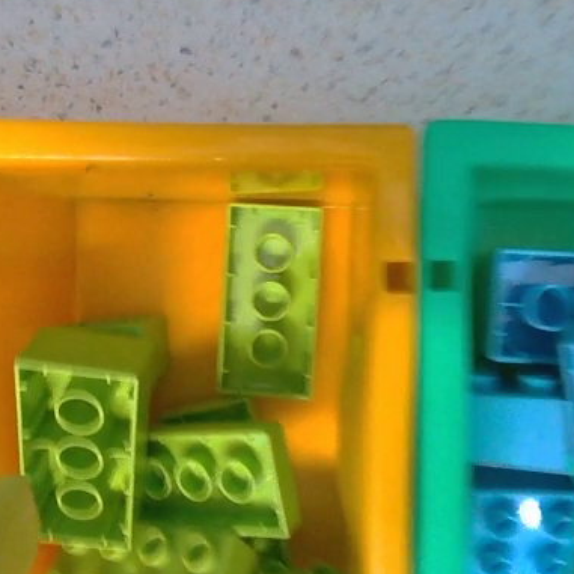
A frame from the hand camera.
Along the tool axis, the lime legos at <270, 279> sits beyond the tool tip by 113 mm.
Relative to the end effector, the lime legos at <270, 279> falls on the left.
